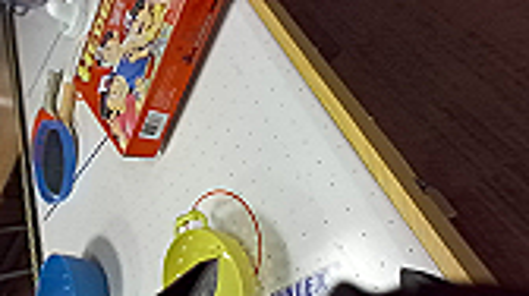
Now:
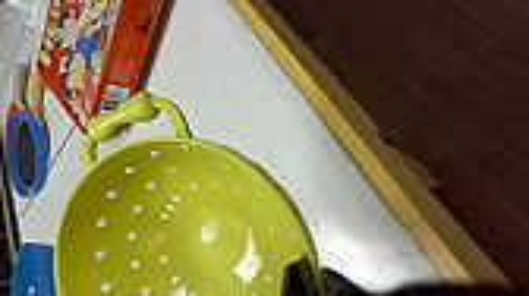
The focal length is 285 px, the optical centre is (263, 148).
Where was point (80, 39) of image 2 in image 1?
[123, 62]
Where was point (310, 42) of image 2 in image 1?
[331, 62]
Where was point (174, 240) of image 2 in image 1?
out of view
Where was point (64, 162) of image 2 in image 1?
[92, 173]
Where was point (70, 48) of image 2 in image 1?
[112, 69]
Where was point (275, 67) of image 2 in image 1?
[321, 113]
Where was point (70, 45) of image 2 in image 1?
[112, 66]
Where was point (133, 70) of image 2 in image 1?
[174, 97]
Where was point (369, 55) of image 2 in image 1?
[391, 79]
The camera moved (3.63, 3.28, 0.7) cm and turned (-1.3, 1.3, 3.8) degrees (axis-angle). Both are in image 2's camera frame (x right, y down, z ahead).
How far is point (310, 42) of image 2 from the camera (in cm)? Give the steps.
Same point in image 1: (331, 62)
Lens distortion: small
With the camera's turn undone = (331, 62) rotated by (1.3, -1.3, -3.8) degrees = (319, 51)
Parallax in x = 319 - 310 = 9 px, too small to triangulate
Estimated depth ≈ 114.0 cm
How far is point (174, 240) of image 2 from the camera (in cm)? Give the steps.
Same point in image 1: out of view, so can't triangulate
Estimated depth ≈ 15.7 cm
